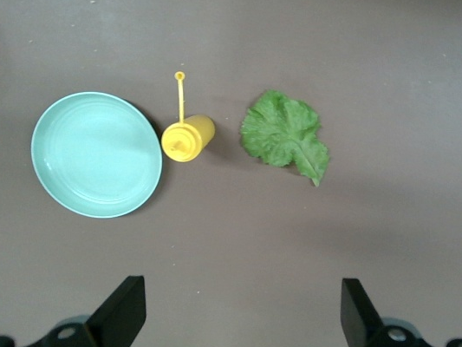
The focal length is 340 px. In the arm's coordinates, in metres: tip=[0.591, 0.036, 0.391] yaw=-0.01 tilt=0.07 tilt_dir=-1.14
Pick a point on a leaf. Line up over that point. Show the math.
Leaf: at (280, 127)
Where the gripper would land: (251, 158)
Error right in the image ≈ 0.044 m
Error up in the image ≈ 0.051 m
Image right, in the arm's axes = (cos(yaw), sin(yaw)) = (cos(-0.01), sin(-0.01)) = (1.000, -0.010)
Image up, in the arm's axes = (-sin(yaw), cos(yaw)) = (0.010, 1.000)
Move = error right * image right + error up * image up = 0.044 * (1.000, -0.010) + 0.051 * (0.010, 1.000) = (0.045, 0.051) m
New position = tip + move = (0.591, 0.036) + (0.045, 0.051) = (0.636, 0.087) m
Length of the move = sqrt(0.045^2 + 0.051^2) = 0.068 m
Lined up before the move (within 0.02 m)? 0.068 >= 0.02, so no
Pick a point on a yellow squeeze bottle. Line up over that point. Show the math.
Yellow squeeze bottle: at (185, 138)
Where the gripper would land: (251, 158)
Error right in the image ≈ -0.073 m
Error up in the image ≈ 0.049 m
Image right, in the arm's axes = (cos(yaw), sin(yaw)) = (cos(-0.01), sin(-0.01)) = (1.000, -0.010)
Image up, in the arm's axes = (-sin(yaw), cos(yaw)) = (0.010, 1.000)
Move = error right * image right + error up * image up = -0.073 * (1.000, -0.010) + 0.049 * (0.010, 1.000) = (-0.073, 0.050) m
New position = tip + move = (0.591, 0.036) + (-0.073, 0.050) = (0.518, 0.086) m
Length of the move = sqrt((-0.073)^2 + 0.050^2) = 0.088 m
Lined up before the move (within 0.02 m)? 0.088 >= 0.02, so no
